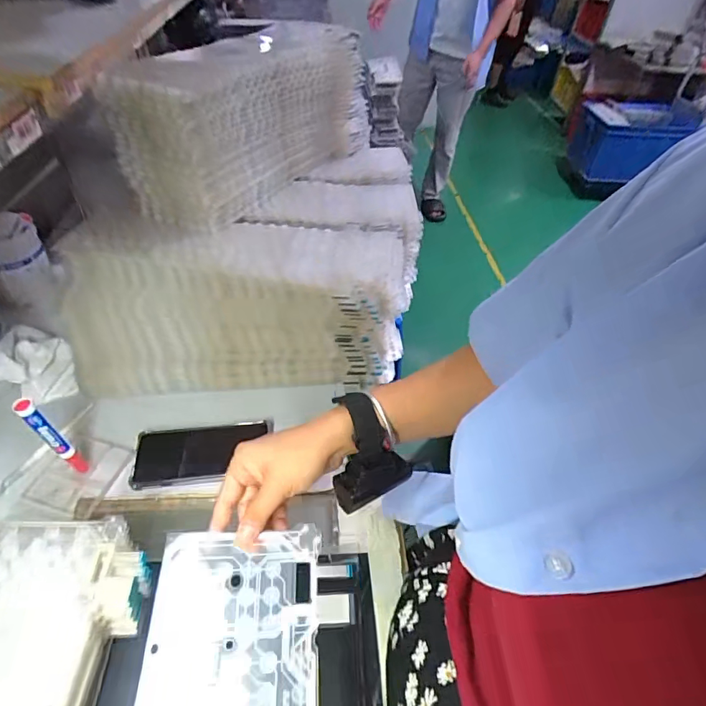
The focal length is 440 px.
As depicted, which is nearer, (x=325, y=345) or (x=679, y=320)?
(x=679, y=320)

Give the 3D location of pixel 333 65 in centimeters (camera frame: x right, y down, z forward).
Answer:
(-3.2, -46.3, 71.4)

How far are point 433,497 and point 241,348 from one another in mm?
309

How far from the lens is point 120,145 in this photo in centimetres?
57.0

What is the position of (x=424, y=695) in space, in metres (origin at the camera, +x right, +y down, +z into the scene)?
(0.049, 0.233, 0.301)

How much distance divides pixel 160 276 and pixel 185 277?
3.2cm

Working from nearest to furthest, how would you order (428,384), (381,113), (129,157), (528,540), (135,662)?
(528,540), (428,384), (135,662), (129,157), (381,113)

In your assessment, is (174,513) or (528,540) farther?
(174,513)

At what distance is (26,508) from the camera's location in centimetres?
51.1

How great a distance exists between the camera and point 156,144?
1.791ft

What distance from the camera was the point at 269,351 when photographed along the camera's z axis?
59.7 cm

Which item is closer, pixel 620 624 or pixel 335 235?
pixel 620 624

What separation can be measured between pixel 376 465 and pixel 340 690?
221 millimetres

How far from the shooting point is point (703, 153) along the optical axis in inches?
7.91

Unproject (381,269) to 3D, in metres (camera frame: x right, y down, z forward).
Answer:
(0.036, -0.105, 0.555)

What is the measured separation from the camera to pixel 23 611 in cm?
38.3

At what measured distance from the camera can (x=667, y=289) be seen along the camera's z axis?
17.8cm

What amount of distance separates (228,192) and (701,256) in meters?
0.563

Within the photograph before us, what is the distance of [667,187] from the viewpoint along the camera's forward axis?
205 mm

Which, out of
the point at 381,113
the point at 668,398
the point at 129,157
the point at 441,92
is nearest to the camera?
the point at 668,398

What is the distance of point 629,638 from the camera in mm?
170

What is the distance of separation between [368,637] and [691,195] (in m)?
0.448

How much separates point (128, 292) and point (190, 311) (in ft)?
0.268
